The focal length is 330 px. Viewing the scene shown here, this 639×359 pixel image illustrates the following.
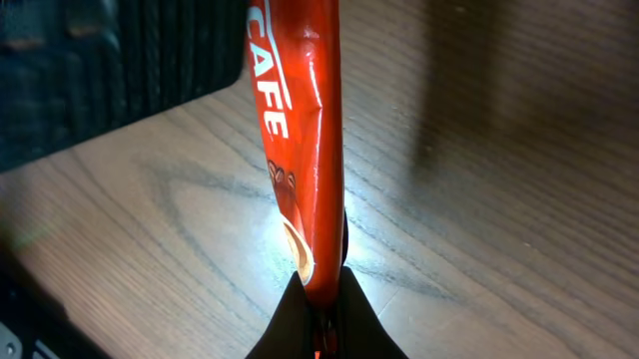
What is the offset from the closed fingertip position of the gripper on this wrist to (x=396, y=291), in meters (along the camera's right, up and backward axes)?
(0.041, -0.022, -0.068)

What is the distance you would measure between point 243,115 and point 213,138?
0.079ft

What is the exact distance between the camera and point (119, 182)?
0.216m

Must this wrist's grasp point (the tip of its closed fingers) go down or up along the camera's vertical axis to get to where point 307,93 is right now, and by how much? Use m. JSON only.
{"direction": "up", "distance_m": 0.054}

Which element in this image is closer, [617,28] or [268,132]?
[268,132]

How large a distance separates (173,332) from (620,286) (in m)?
0.251

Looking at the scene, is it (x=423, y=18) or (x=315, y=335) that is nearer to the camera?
(x=315, y=335)

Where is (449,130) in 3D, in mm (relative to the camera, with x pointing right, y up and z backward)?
(58, 21, -141)

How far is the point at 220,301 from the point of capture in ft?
0.672

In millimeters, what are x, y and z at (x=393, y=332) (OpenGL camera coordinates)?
(40, -80, -167)

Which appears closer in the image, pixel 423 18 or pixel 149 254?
pixel 423 18

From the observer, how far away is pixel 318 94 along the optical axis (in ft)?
0.230

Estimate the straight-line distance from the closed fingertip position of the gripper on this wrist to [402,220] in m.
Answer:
0.075

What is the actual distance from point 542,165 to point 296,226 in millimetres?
111

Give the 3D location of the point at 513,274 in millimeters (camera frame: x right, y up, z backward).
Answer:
(88, -43, -143)

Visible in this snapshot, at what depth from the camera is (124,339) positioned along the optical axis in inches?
9.65

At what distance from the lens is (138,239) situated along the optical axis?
22.0 centimetres

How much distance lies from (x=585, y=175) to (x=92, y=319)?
0.332m

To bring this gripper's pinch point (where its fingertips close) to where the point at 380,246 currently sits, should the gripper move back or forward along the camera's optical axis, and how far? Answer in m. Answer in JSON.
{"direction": "forward", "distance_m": 0.067}

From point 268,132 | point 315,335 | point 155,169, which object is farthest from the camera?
point 155,169

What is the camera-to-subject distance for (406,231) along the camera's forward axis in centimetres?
15.6

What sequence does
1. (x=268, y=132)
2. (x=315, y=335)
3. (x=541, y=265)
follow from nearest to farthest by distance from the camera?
(x=315, y=335), (x=268, y=132), (x=541, y=265)

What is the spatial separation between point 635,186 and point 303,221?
132mm

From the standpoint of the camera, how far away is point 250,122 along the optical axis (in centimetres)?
17.4

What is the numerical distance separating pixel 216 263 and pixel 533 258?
16.9 centimetres

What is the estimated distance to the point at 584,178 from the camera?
0.127 meters

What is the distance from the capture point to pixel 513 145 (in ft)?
0.439
